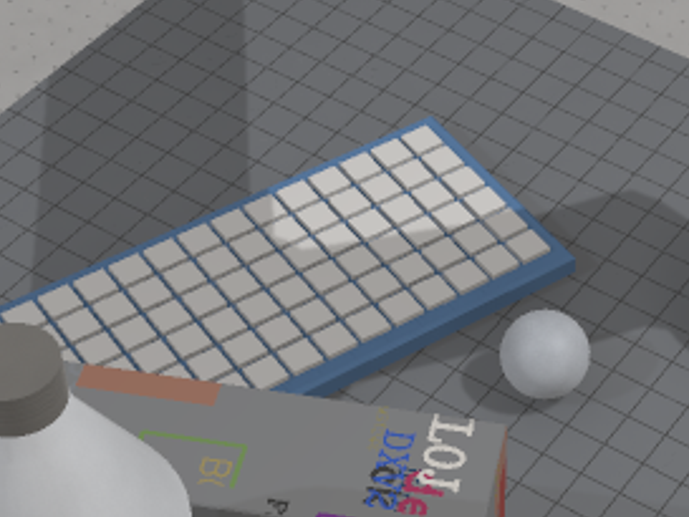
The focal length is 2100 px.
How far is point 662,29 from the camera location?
89.77 inches

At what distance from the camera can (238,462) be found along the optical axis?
0.770 m

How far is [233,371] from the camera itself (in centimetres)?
100.7

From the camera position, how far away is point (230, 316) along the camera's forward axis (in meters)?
1.028

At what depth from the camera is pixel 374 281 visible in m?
1.041

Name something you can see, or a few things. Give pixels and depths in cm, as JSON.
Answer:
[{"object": "ball", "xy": [543, 354], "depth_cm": 97.5}, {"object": "keyboard", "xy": [225, 306], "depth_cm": 103.6}]

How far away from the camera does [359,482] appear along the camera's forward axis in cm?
76.1
